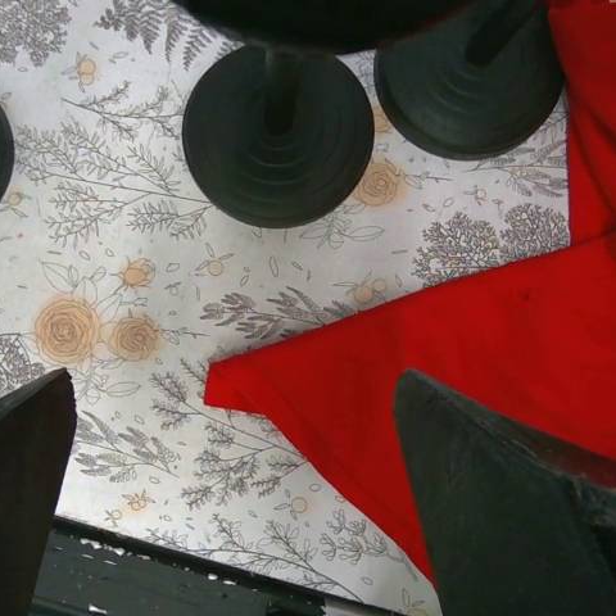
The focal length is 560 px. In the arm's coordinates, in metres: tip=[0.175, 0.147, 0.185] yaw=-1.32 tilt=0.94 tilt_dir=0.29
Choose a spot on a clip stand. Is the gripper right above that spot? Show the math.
Clip stand: pixel (470, 77)
Where the gripper would land: (253, 366)
Error right in the image ≈ 0.126 m
Error up in the image ≈ 0.164 m
Image right, in the arm's axes = (cos(yaw), sin(yaw)) = (cos(-1.32), sin(-1.32)) = (0.248, -0.969)
Image up, in the arm's axes = (-sin(yaw), cos(yaw)) = (0.969, 0.248)
Move = error right × image right + error up × image up = 0.126 × (0.248, -0.969) + 0.164 × (0.969, 0.248) = (0.190, -0.081) m
Goal = tip + move = (0.175, 0.147) + (0.190, -0.081) = (0.365, 0.066) m
Length of the move = √(0.190² + (-0.081)²) = 0.207 m
Lined up (within 0.02 m)? 0.207 ≥ 0.02, so no
